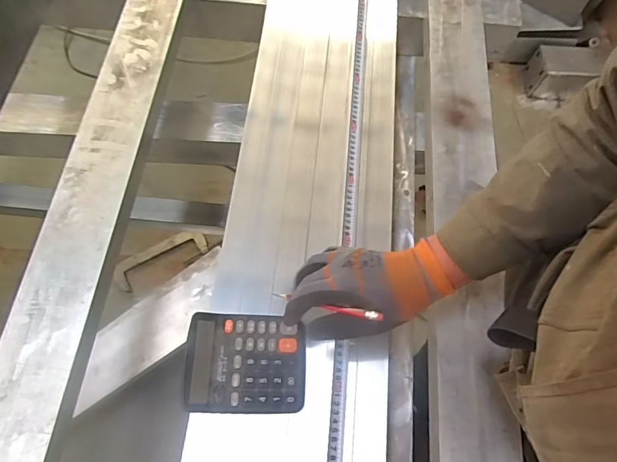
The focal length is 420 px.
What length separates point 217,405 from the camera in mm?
493

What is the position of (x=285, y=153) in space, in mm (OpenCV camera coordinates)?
(-37, -123, 663)

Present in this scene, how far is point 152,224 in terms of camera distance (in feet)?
3.15

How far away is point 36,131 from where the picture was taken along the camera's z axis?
2.796 feet

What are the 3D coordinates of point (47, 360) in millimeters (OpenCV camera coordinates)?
(-323, 160, 517)

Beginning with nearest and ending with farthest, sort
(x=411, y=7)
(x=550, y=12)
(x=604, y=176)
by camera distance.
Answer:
(x=604, y=176) < (x=411, y=7) < (x=550, y=12)

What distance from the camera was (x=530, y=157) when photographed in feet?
1.35

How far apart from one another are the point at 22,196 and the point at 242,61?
1002 mm

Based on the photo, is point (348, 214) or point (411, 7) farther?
point (411, 7)

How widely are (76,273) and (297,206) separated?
31.7 cm

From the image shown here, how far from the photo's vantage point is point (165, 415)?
51.56 inches

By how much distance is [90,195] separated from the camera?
1.988 feet

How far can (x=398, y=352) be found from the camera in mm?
671

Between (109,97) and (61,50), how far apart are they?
126.6 cm

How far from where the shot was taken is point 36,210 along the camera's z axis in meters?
0.96

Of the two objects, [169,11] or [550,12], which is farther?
[550,12]

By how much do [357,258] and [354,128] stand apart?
0.956 feet

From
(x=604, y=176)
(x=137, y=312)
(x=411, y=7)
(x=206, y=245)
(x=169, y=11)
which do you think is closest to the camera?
(x=604, y=176)

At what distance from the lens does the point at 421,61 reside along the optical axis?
0.89 metres

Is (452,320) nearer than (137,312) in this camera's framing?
Yes

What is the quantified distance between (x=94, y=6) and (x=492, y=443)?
39.42 inches

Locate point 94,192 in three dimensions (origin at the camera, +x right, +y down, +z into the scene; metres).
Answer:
(-0.312, -0.057, 0.609)

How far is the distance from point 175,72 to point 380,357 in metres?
1.39
